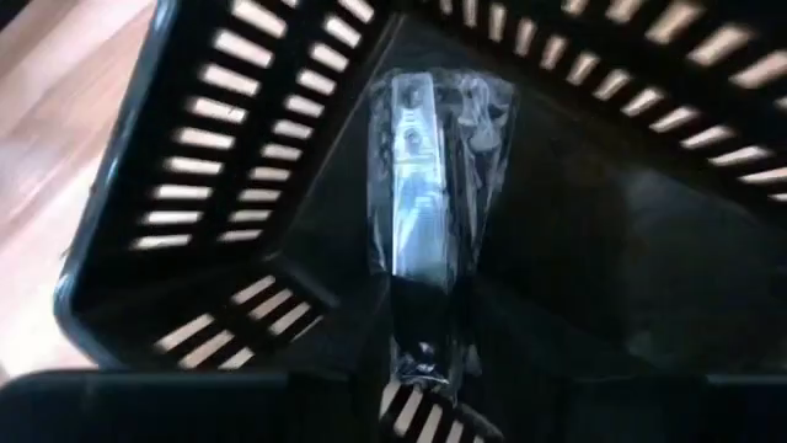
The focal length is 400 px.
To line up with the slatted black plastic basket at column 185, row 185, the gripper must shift left.
